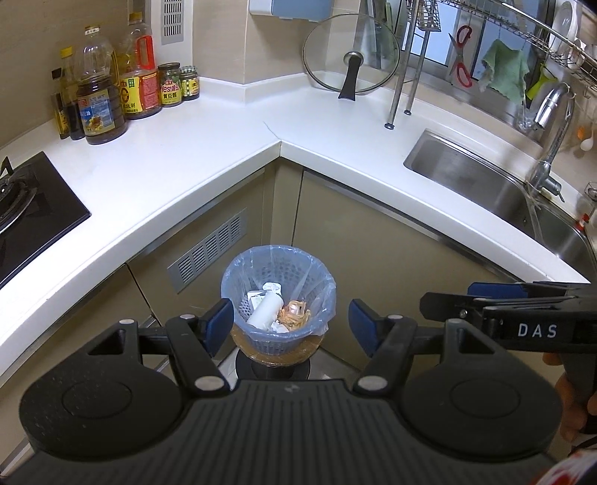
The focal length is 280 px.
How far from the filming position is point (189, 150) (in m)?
0.498

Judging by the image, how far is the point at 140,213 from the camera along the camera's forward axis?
36.1 cm

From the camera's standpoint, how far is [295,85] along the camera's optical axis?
0.836m

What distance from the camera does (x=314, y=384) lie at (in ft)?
0.198

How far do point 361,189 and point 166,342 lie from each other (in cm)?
47.5

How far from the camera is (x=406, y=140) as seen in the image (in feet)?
2.149

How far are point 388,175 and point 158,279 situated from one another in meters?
0.469

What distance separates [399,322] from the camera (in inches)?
3.81

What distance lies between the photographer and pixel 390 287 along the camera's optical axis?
62.3 centimetres

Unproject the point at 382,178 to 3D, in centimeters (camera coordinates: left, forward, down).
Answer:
(-16.9, 49.0, -10.7)

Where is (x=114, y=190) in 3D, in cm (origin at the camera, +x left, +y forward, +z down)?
(29.7, 39.4, -7.6)

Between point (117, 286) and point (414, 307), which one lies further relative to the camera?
point (414, 307)

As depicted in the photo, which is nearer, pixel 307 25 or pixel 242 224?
pixel 242 224

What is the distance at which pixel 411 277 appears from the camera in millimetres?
568

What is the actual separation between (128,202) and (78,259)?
12.5cm

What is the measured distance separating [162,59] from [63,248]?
62.4 centimetres

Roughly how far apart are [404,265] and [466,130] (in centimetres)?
60.9

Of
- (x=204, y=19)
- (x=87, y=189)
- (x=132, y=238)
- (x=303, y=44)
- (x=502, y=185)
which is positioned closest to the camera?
(x=132, y=238)

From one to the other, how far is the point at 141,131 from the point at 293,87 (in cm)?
51.8

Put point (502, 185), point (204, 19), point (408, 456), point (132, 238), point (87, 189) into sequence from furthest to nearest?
point (502, 185) > point (204, 19) > point (87, 189) > point (132, 238) > point (408, 456)

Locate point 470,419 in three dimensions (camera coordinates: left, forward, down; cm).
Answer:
(-3.8, 4.0, 4.0)

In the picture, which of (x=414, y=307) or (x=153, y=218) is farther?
(x=414, y=307)

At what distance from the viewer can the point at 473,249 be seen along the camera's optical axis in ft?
1.416
